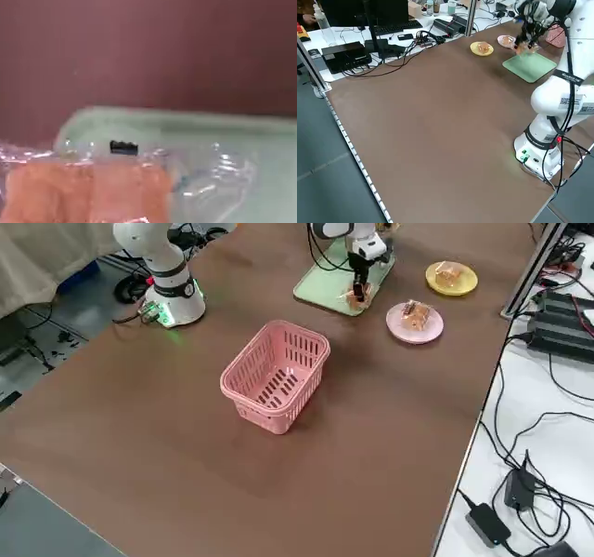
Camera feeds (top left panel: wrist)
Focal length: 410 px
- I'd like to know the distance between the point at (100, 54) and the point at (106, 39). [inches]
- ~0.5 in
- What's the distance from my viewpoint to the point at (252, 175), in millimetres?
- ~299 mm
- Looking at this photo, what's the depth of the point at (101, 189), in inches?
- ~4.7 in
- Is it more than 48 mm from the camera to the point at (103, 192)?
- yes
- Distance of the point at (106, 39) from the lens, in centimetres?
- ~31.4 cm
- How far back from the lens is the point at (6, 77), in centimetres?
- ~31.1 cm
